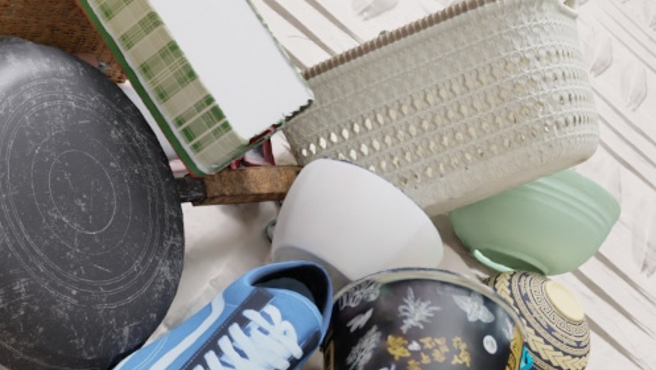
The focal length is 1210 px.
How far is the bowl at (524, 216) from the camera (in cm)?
103.4
